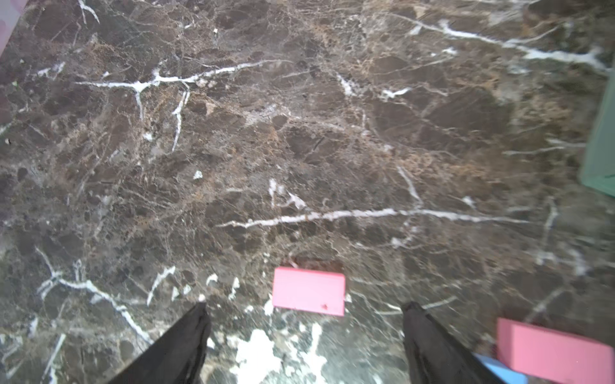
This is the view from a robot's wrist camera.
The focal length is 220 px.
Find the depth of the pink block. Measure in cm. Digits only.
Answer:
17.9
